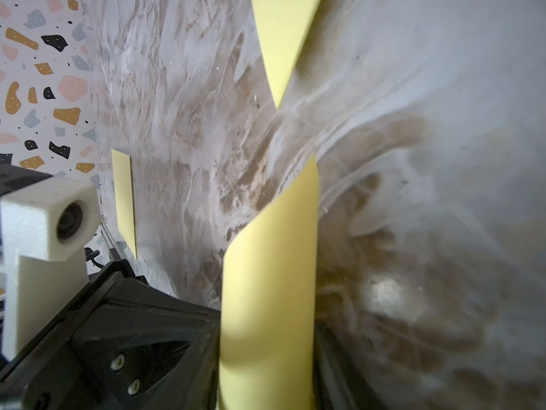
Q1. In the hand cam, gripper up or down to aim squarely at the yellow paper at [283, 17]?
[a] up [b] down
A1. a

Q2. From where this photo was taken, how far away is the yellow paper at [283, 17]?
[a] 1.9 centimeters [b] 1.0 centimeters [c] 7.6 centimeters [d] 3.8 centimeters
A2. c

